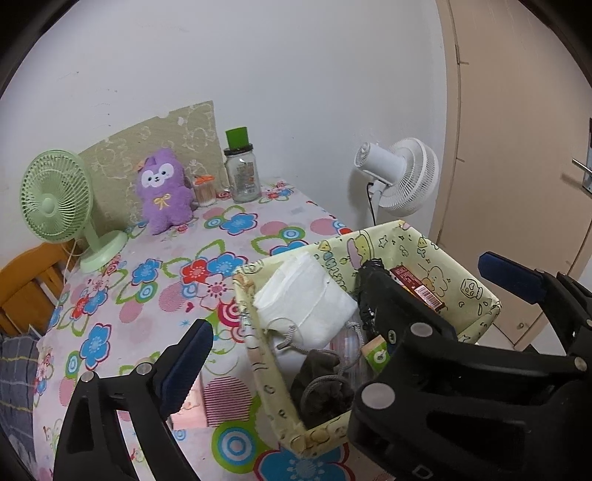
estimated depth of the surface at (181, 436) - 155 millimeters
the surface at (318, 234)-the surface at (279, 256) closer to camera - The surface at (279, 256)
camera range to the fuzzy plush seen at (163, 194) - 457 millimeters
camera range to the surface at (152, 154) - 484 millimeters
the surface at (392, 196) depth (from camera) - 685 millimeters
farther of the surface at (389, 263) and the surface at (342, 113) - The surface at (342, 113)
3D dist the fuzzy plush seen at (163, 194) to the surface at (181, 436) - 492 millimeters
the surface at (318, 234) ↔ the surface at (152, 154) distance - 503 millimeters
